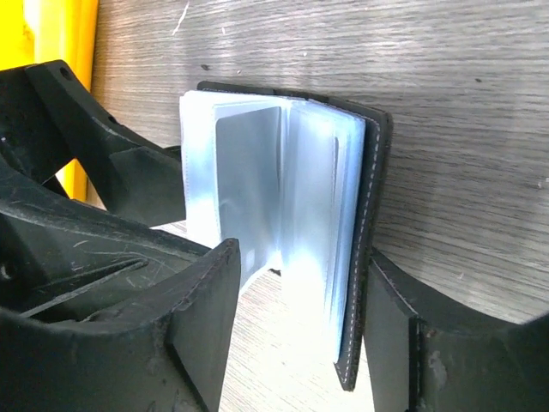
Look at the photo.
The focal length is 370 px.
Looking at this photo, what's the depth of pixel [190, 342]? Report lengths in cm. 8.6 centimetres
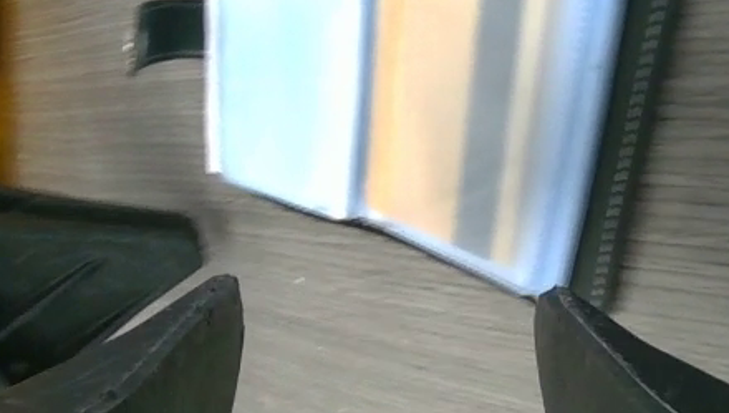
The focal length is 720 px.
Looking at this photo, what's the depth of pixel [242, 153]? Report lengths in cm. 24.4 centimetres
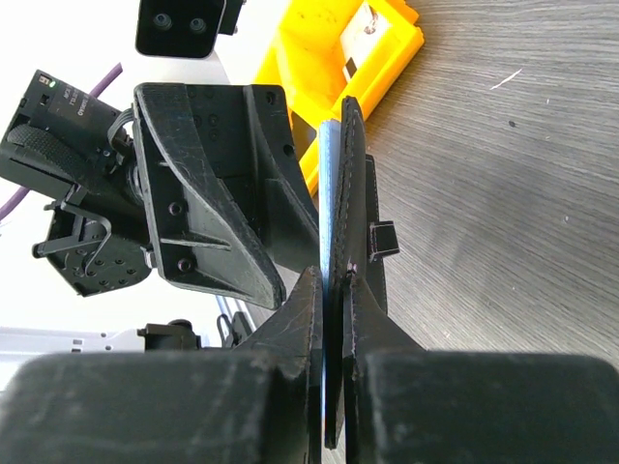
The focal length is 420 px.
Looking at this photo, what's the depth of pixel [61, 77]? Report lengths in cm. 61.0 centimetres
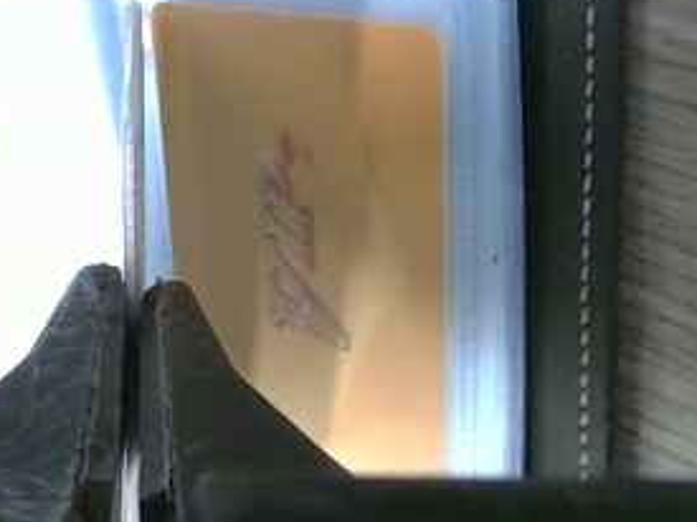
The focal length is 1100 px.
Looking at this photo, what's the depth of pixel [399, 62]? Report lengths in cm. 15.3 centimetres
